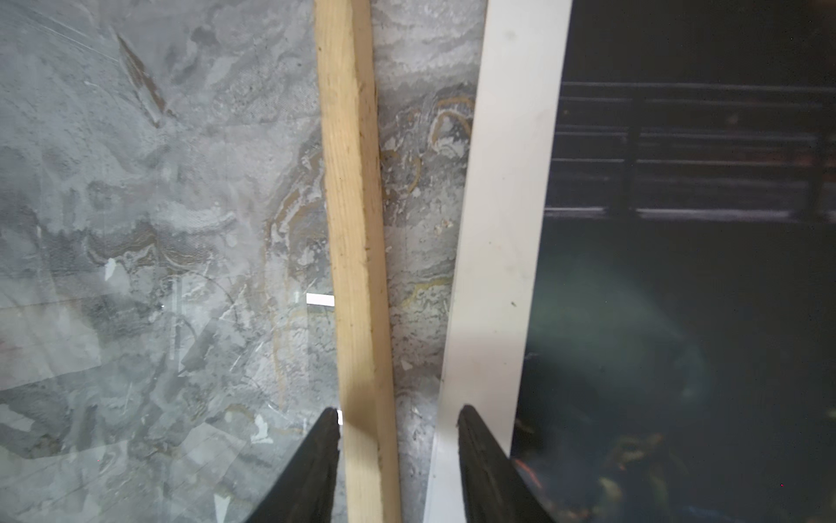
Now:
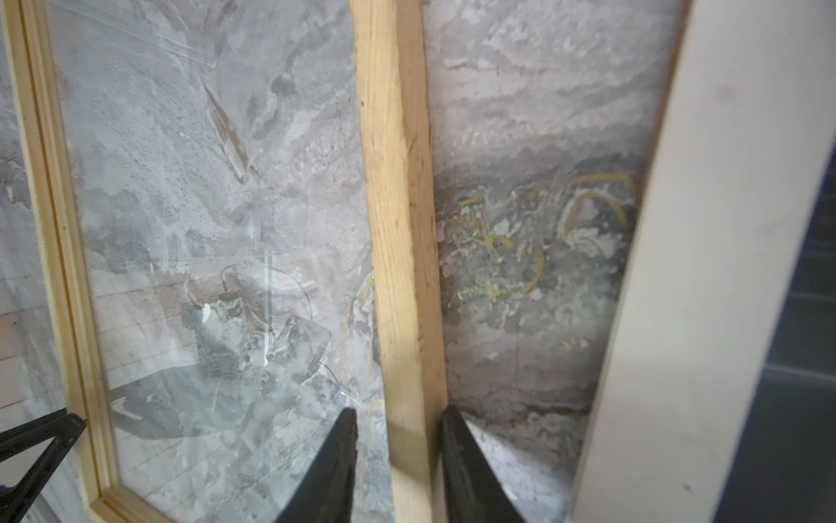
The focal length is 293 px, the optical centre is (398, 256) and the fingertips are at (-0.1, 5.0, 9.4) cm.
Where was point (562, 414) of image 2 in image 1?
[439, 284]
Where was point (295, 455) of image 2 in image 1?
[212, 396]
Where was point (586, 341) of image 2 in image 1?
[451, 222]
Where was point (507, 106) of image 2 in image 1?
[389, 52]
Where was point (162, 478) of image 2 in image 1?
[39, 486]
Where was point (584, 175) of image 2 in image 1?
[442, 99]
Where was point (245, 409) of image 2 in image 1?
[155, 363]
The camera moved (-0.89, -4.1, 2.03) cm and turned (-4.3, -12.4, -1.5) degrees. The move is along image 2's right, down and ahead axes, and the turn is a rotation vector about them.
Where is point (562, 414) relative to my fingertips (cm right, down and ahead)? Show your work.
In image 1: (439, 284)
Lens distortion: small
With the camera's turn undone = (439, 284) rotated by (4.3, 12.4, 1.5) degrees = (506, 265)
Parallax in y = 265 - 414 = -149 px
Pixels from centre = 265 - 256 = 9 px
Depth = (focal length × move down - pixels from centre × move ahead) / parallax = (293 × (-4.1) - 9 × 2.03) / (-149) = (-1201.3 - 18.27) / (-149) = -1219.57 / (-149) = 8.2 cm
Right of the camera ≈ 4.6 cm
Down from the camera ≈ 4.2 cm
From the fingertips = (right, down, depth) - fingertips = (4.6, 4.2, 8.2) - (-0.1, 5.0, 9.4) = (4.7, -0.8, -1.2) cm
Between the fingers? maybe
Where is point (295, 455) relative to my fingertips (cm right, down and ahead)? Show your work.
In image 1: (212, 396)
Lens distortion: small
With the camera's turn undone = (212, 396) rotated by (4.3, 12.4, 1.5) degrees = (292, 354)
Parallax in y = 354 - 455 = -101 px
Pixels from centre = 354 - 256 = 98 px
Depth = (focal length × move down - pixels from centre × move ahead) / parallax = (293 × (-4.1) - 98 × 2.03) / (-101) = (-1201.3 - 198.94) / (-101) = -1400.24 / (-101) = 13.9 cm
Right of the camera ≈ -4.9 cm
Down from the camera ≈ 8.9 cm
From the fingertips = (right, down, depth) - fingertips = (-4.9, 8.9, 13.9) - (-0.1, 5.0, 9.4) = (-4.8, 3.9, 4.5) cm
Between the fingers? no
